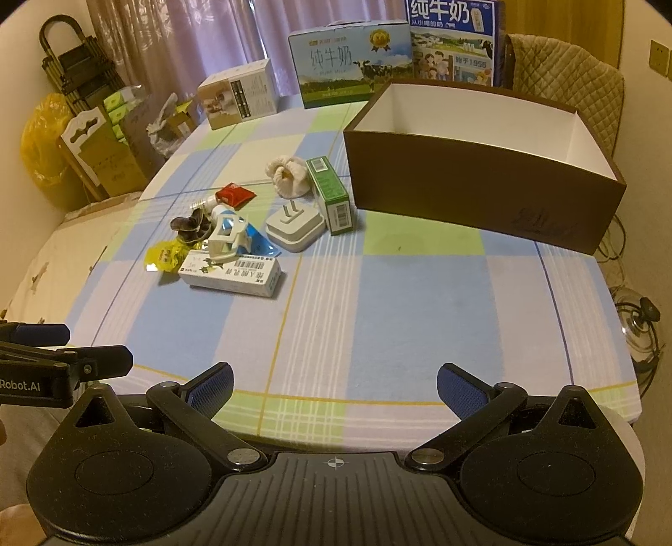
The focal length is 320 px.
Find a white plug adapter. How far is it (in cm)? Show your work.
Position in the image: (294, 229)
Edge pixels: (275, 242), (316, 209)
Span in pixels = √((316 - 275)² + (242 - 209)²) = 53 px
Actual span ≈ 6.8 cm
Depth = focal length × actual span / span in pixels = 320 × 6.8 / 53 = 41.1 cm
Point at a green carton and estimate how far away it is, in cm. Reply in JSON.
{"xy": [332, 198], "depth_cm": 35.9}
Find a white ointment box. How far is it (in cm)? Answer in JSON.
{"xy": [231, 275], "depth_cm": 34.5}
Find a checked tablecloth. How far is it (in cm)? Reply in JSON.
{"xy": [378, 319], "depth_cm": 31.5}
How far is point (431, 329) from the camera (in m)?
0.30
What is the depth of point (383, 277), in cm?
34.6
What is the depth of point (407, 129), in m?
0.53
